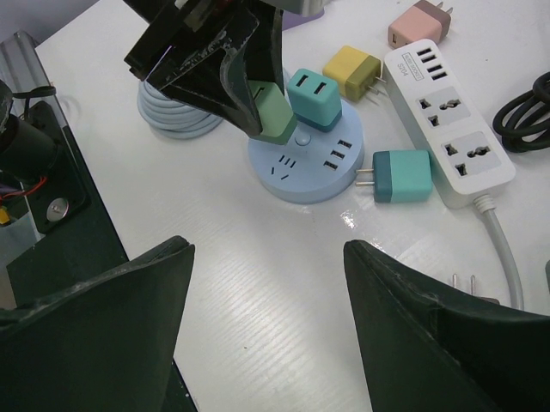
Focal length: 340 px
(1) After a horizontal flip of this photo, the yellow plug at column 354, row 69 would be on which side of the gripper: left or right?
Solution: left
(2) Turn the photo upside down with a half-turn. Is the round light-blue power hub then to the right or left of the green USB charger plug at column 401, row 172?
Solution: right
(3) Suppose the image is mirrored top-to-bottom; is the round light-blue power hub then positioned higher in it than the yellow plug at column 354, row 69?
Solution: yes
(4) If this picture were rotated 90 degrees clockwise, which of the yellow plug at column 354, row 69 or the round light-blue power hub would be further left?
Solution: the round light-blue power hub
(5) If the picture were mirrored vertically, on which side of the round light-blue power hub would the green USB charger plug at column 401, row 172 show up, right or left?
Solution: right
